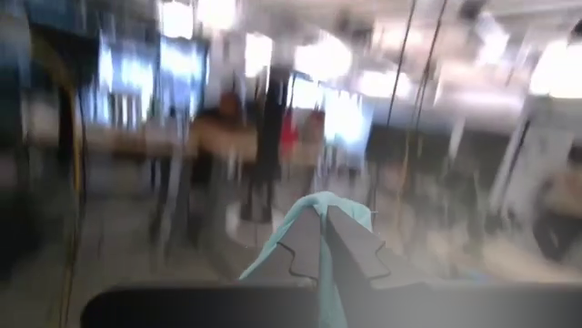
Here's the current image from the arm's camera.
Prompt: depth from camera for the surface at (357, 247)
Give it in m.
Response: 0.070 meters

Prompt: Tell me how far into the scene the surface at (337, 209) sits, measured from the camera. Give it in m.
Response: 0.099 meters

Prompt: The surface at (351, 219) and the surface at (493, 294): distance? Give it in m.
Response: 0.055 meters

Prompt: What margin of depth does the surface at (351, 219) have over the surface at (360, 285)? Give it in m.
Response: 0.027 meters

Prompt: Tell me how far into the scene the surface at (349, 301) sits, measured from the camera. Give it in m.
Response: 0.071 meters

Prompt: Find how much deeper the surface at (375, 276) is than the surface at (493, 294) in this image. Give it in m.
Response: 0.023 meters

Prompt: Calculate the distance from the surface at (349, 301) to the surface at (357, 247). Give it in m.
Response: 0.013 meters

